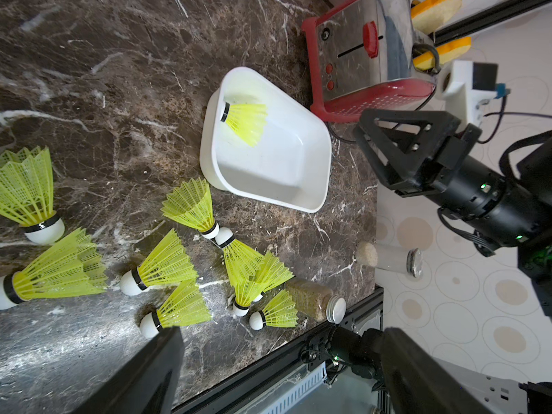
[request] If the arm must grab whichever item is horizontally nearer the right edge of the image, which does it take, the shuttlecock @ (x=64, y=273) or the spice jar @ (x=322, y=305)?
[reply] the spice jar
[request] If the gripper slid straight sideways into the spice jar, which side of the spice jar, as the camera sees it, would take the hit, right or left?
[reply] left
[request] Moving the shuttlecock and the spice jar only sideways so that one eclipses the other as seen from the camera, which does the eclipsing, the spice jar or the shuttlecock?
[reply] the shuttlecock
[request] Judging sizes from this photo as if everything were the same distance away, would you overestimate or underestimate the size of the spice jar relative to the shuttlecock?
[reply] underestimate
[request] In a list sorted by decreasing x-coordinate, would an object exactly at the image centre come after or before the shuttlecock?
[reply] before
